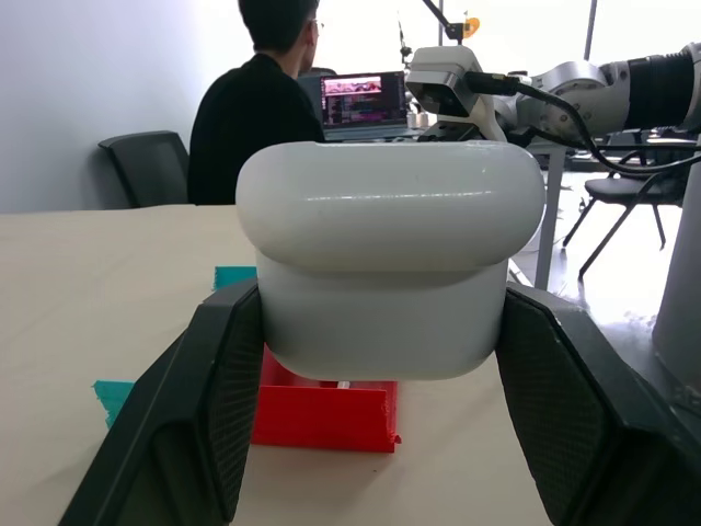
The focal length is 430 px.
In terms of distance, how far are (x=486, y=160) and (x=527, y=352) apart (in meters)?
0.036

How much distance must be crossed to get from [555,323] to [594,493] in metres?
0.026

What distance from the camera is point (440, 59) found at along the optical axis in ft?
1.030

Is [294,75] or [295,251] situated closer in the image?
[295,251]

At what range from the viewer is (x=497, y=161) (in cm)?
7.6

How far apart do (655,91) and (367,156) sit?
365 millimetres

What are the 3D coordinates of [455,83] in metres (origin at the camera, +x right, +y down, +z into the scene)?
(0.076, -0.133, 0.313)

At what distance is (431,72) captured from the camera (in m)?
0.318

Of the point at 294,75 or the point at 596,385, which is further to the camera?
the point at 294,75

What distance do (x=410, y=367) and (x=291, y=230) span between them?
37mm

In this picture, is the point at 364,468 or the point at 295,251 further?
the point at 364,468

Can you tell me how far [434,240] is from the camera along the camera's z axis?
2.92 inches

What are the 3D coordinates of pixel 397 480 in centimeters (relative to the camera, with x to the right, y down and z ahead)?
(2.0, 9.4, 18.8)

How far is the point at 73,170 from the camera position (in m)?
0.891

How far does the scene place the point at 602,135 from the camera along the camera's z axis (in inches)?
14.64

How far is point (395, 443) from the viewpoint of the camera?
208mm

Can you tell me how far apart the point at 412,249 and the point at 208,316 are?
0.038 m

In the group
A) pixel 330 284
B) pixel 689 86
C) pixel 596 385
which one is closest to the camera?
pixel 596 385

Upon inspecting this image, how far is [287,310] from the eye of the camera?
86 mm

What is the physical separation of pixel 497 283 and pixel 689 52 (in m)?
0.374

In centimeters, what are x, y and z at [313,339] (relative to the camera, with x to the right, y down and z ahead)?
(-0.7, 1.5, 8.7)

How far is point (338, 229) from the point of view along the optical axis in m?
0.074

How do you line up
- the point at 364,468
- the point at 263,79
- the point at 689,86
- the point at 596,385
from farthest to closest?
the point at 263,79 → the point at 689,86 → the point at 364,468 → the point at 596,385
